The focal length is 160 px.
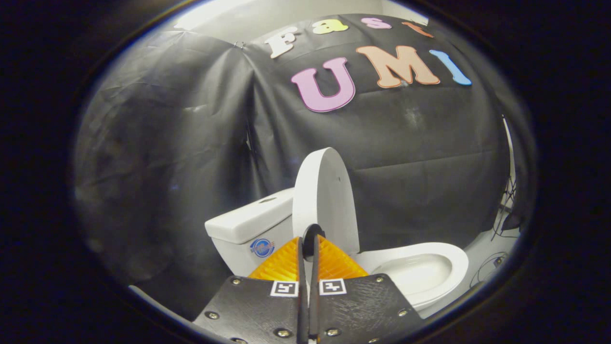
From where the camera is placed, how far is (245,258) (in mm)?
204

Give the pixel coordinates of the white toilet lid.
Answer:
[325,196]

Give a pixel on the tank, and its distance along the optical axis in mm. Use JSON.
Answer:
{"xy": [252, 224], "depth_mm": 223}

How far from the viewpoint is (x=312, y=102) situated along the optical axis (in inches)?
28.83

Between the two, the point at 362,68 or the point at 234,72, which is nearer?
the point at 362,68

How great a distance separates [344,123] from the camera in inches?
26.44

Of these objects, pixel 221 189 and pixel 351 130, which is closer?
pixel 221 189

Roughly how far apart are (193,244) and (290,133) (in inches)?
28.24

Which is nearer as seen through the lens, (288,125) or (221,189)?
(221,189)

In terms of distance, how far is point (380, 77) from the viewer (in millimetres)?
539

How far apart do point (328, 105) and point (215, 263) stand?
0.912m

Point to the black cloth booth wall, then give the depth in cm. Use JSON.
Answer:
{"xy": [189, 143], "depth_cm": 45.0}

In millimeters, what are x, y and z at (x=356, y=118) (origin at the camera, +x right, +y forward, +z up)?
(225, 643, 274)

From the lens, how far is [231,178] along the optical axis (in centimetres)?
56.4

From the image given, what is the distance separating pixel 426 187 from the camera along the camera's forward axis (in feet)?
1.714

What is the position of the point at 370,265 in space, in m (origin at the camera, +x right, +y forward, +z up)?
(0.214, 0.402, -0.350)

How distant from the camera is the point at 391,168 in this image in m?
0.593

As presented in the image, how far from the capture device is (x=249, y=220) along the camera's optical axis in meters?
0.222

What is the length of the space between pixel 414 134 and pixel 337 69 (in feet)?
1.696

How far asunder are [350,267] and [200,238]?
1.796ft
